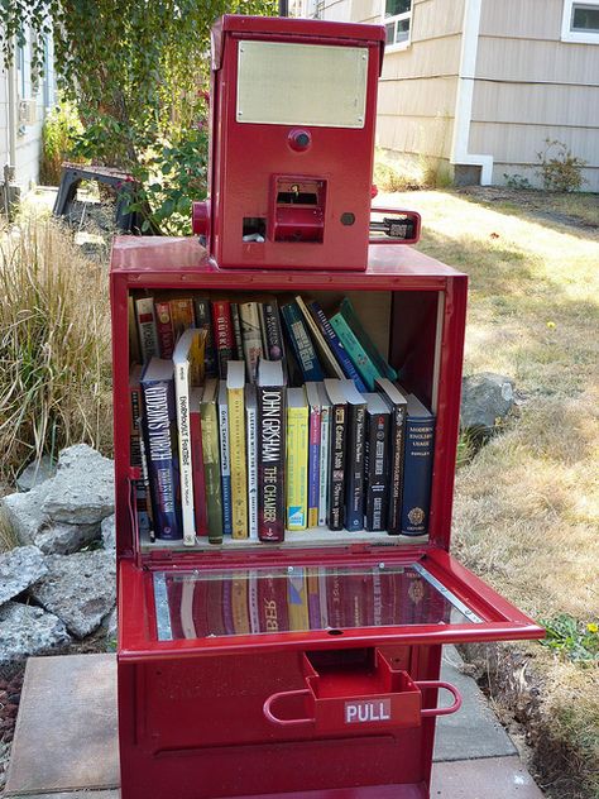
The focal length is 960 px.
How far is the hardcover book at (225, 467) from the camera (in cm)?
205.5
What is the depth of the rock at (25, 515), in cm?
332.0
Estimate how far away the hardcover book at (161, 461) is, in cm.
201.4
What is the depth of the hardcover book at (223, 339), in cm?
215.8
